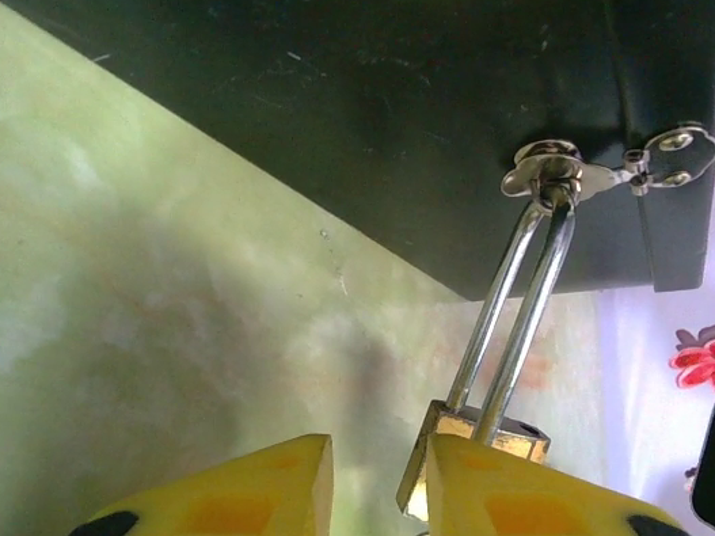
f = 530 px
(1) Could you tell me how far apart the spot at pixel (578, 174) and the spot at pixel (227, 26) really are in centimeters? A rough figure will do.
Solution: Around 7 cm
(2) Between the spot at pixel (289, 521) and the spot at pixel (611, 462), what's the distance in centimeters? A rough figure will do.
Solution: Around 68 cm
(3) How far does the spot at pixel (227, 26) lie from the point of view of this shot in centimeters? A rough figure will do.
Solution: Around 7 cm
